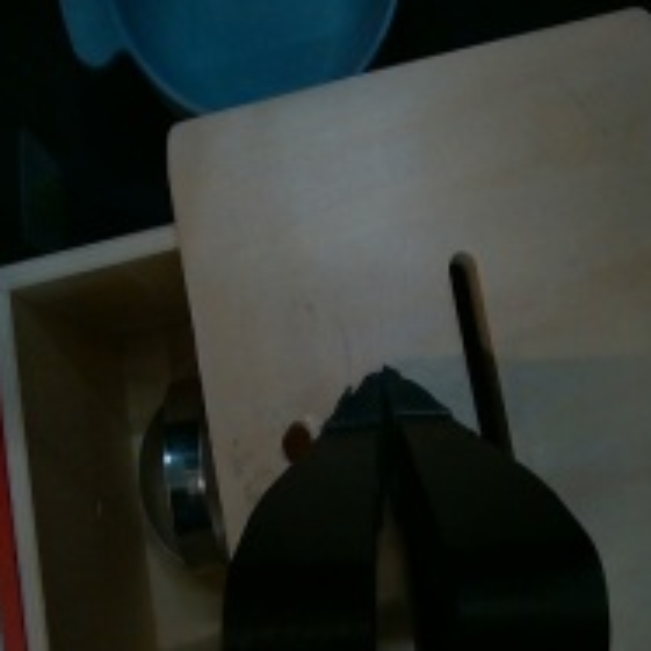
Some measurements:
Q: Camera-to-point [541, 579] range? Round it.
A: 7 cm
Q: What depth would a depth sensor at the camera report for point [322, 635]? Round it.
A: 7 cm
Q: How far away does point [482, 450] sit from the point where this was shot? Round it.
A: 10 cm
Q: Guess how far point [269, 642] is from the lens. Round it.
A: 7 cm
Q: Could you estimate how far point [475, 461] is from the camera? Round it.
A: 10 cm
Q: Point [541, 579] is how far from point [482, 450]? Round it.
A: 3 cm
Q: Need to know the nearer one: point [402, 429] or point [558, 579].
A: point [558, 579]
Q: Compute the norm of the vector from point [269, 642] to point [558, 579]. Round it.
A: 4 cm
